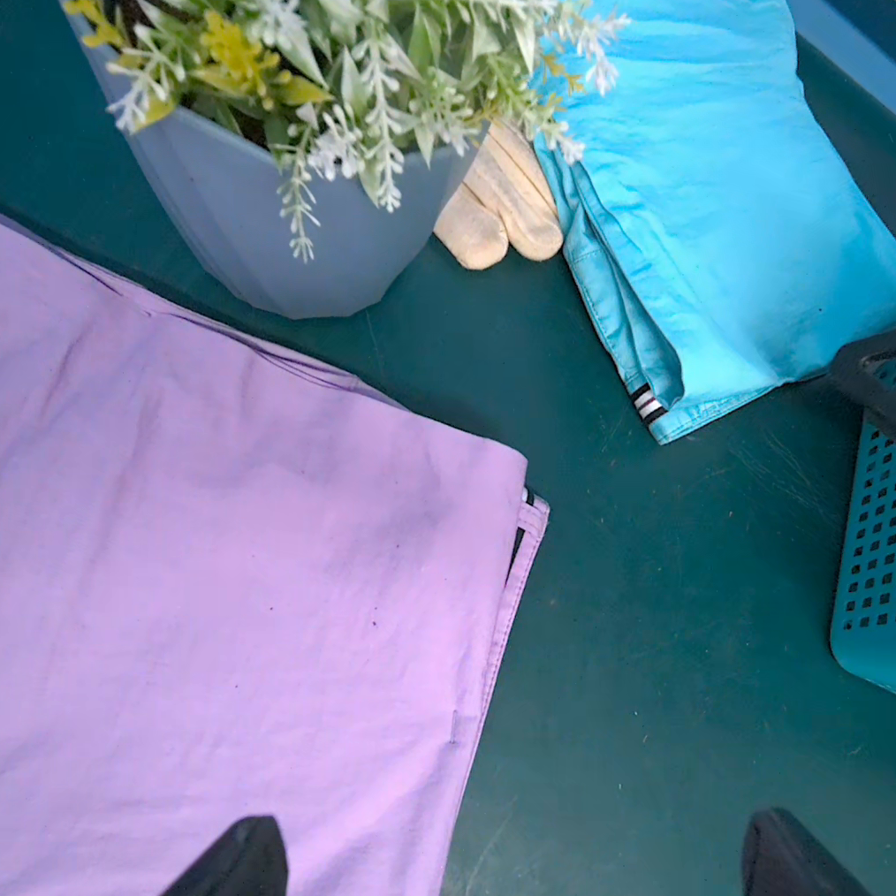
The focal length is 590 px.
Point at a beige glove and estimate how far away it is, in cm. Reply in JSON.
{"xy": [503, 208], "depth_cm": 31.1}
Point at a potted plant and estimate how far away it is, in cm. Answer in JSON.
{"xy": [302, 43], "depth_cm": 12.2}
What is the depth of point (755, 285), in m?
0.330
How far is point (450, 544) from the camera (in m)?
0.255
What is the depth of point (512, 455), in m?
0.271
